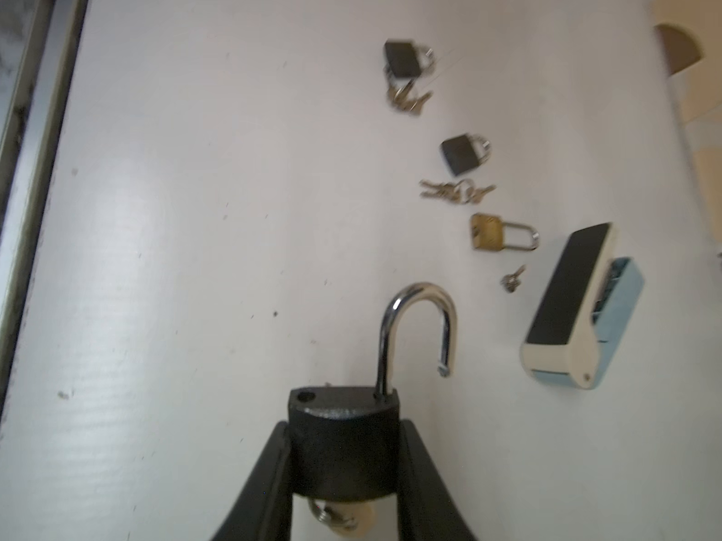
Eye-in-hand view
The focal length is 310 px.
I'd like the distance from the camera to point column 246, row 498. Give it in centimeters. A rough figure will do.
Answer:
7 cm or so.
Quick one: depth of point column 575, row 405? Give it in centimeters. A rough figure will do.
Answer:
Approximately 29 cm.
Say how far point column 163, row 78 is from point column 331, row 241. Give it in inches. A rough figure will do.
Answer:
About 6 in apart.
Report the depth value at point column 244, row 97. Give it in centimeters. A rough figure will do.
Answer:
I'd say 23 cm.
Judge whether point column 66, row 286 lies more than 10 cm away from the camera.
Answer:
yes
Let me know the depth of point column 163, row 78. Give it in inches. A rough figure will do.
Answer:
That's 8 in.
